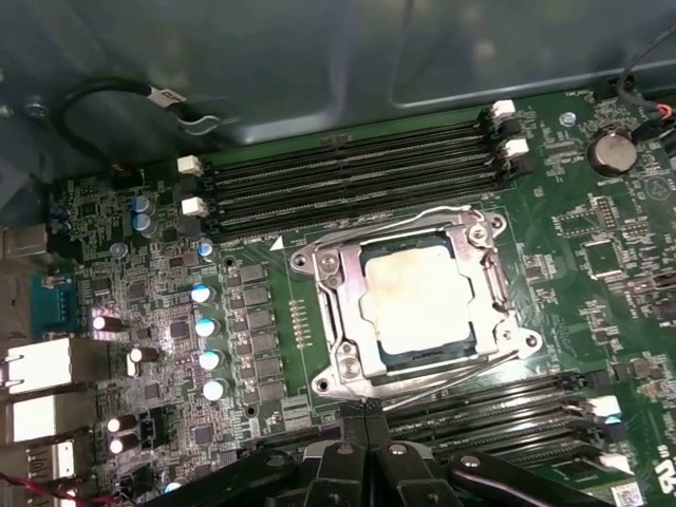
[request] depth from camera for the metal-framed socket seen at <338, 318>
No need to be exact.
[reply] It's about 18 centimetres away.
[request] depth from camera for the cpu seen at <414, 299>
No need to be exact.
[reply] It's about 18 centimetres away.
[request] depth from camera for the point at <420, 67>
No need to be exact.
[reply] It's about 18 centimetres away.
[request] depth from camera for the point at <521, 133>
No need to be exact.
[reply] It's about 21 centimetres away.
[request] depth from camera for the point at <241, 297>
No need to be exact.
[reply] It's about 19 centimetres away.
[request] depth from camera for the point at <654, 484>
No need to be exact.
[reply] It's about 17 centimetres away.
